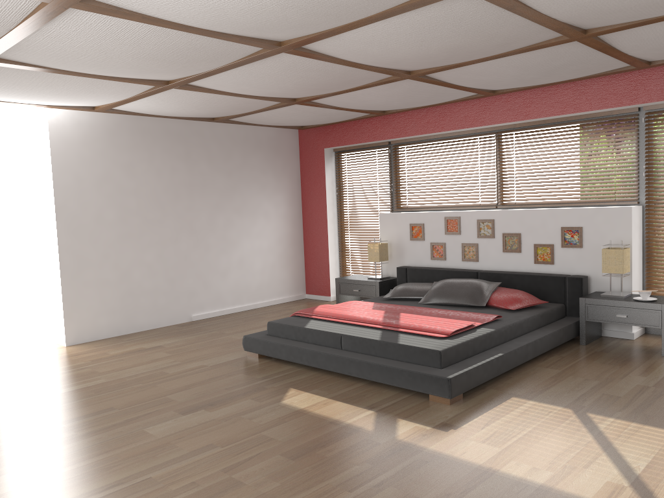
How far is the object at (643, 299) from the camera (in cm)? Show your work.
Endpoints: (633, 298), (657, 299)
True size ≈ 20.5 cm
Size in the image = √((657 − 633)² + (299 − 298)²) = 24 px
Focal length ≈ 580 px
Distance = focal length × true size / size in the image = 580 × 20.5 / 24 = 495.4 cm
